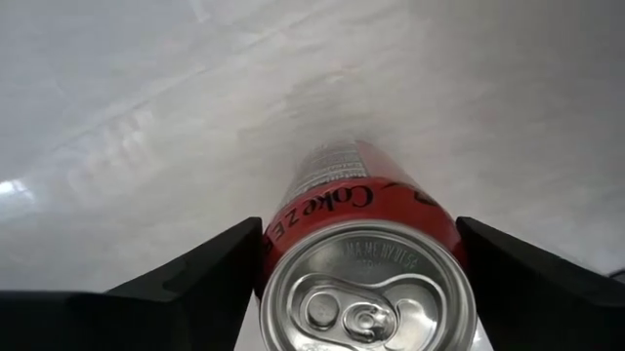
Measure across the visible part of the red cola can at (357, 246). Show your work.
Actual size: about 5.2 cm
Endpoints: (264, 246), (461, 246)
Size in the image = 461 - 264 = 197 px
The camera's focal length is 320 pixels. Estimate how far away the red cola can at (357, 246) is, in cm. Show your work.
Depth = focal length * actual size / size in the image = 320 * 5.2 / 197 = 8.4 cm
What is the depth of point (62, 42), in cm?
17.5
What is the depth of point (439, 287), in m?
0.076
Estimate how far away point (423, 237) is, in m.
0.076
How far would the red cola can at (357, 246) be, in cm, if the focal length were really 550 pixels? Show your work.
Depth = focal length * actual size / size in the image = 550 * 5.2 / 197 = 14.5 cm
